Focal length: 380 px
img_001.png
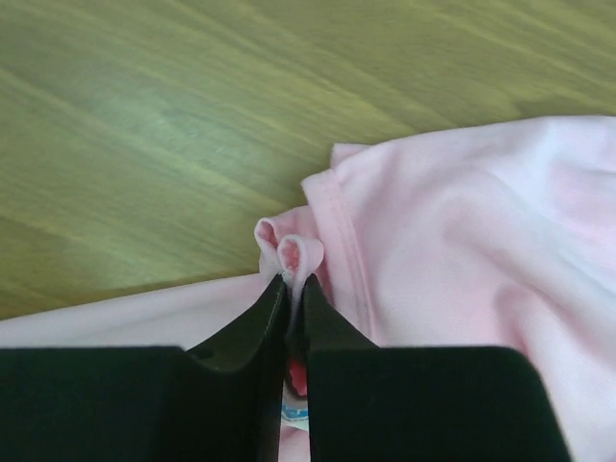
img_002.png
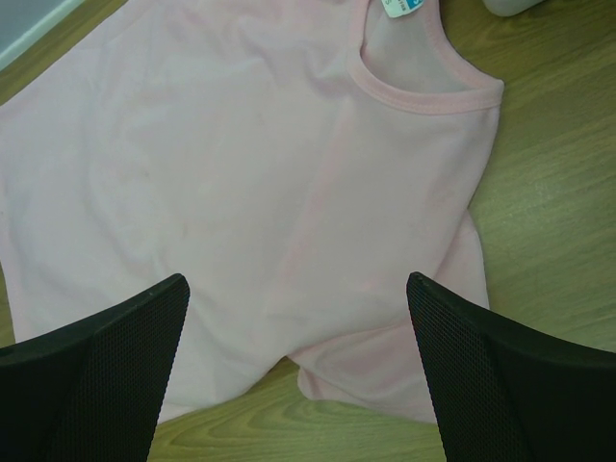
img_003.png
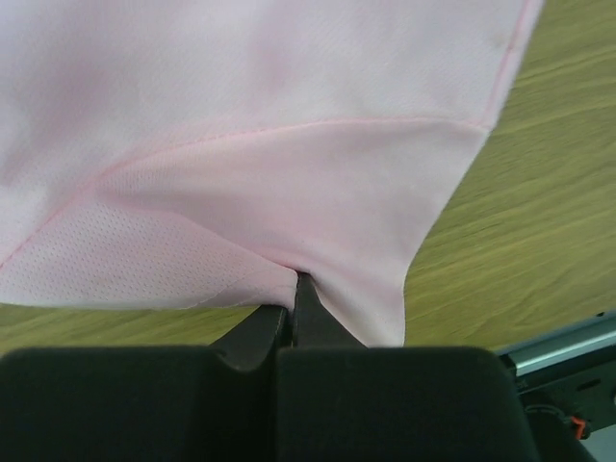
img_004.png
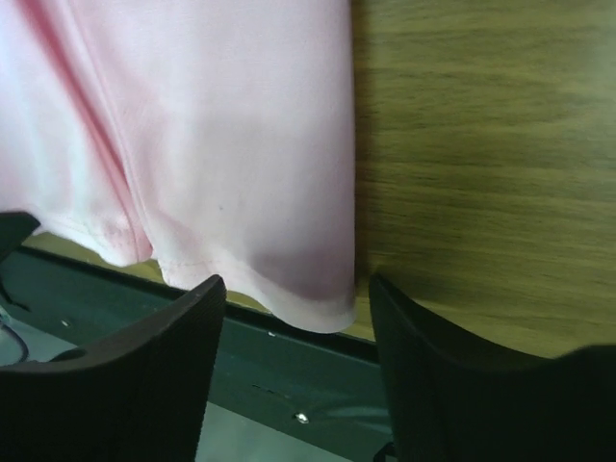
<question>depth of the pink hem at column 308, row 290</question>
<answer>15.0 cm</answer>
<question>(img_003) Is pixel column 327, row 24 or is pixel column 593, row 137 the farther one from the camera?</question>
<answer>pixel column 593, row 137</answer>
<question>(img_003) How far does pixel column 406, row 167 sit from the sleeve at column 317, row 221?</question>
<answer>4.1 cm</answer>
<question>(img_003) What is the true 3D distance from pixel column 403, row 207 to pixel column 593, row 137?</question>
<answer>8.9 cm</answer>
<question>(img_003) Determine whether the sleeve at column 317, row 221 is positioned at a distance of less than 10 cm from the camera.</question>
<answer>no</answer>
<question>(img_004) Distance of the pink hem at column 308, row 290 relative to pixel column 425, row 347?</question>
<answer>7.7 cm</answer>
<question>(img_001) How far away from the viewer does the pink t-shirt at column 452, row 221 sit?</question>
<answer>15.7 cm</answer>
